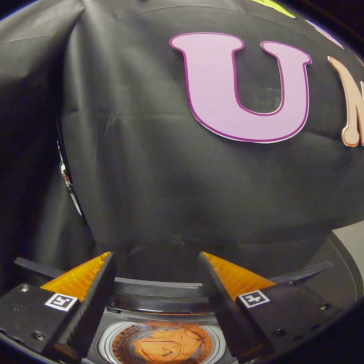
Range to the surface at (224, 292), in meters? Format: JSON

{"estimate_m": 0.08}

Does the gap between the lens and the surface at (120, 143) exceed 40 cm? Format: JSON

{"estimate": false}

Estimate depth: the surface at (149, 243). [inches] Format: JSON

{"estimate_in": 15}

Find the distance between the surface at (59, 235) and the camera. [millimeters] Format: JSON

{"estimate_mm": 294}

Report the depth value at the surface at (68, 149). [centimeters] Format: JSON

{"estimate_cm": 28}

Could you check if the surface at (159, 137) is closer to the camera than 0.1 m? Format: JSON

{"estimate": false}

